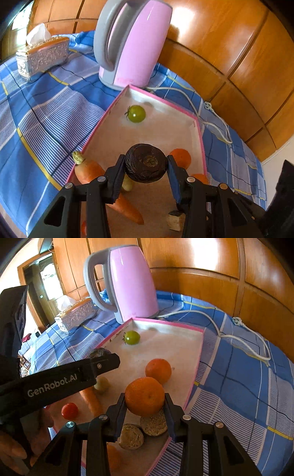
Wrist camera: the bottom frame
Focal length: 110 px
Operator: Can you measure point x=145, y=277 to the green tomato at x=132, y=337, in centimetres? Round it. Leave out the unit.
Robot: 17
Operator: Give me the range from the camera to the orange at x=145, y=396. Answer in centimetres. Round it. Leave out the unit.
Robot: 9
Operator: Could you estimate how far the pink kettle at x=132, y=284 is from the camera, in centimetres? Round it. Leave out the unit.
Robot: 22
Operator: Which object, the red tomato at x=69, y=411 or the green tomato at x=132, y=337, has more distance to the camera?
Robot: green tomato
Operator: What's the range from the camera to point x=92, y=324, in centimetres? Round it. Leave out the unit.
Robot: 38
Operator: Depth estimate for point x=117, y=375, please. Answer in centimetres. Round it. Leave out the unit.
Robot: 19
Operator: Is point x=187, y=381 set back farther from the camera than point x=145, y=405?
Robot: yes
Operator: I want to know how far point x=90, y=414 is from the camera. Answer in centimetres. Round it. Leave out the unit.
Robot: 15
